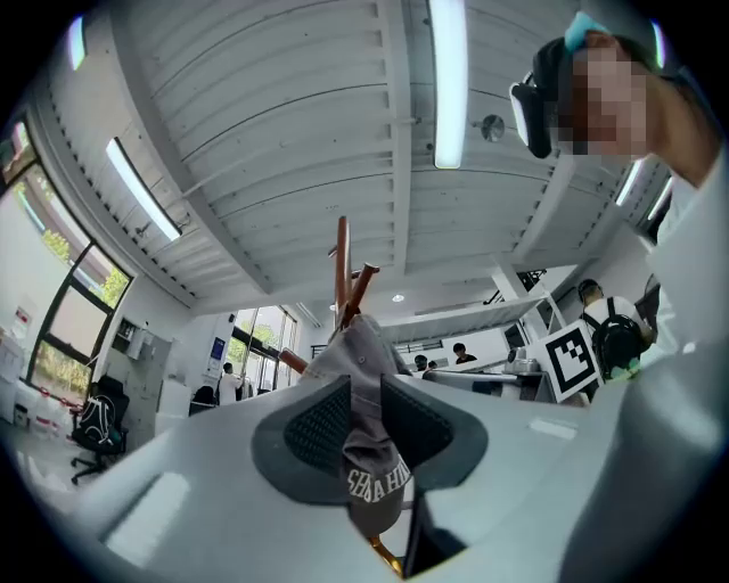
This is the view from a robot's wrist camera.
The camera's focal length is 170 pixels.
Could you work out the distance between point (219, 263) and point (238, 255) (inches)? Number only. 23.1
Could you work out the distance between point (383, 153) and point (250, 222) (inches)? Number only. 59.2
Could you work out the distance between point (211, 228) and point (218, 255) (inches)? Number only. 26.4
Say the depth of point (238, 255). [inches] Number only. 70.3
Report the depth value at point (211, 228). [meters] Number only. 1.369
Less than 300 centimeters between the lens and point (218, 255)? Yes
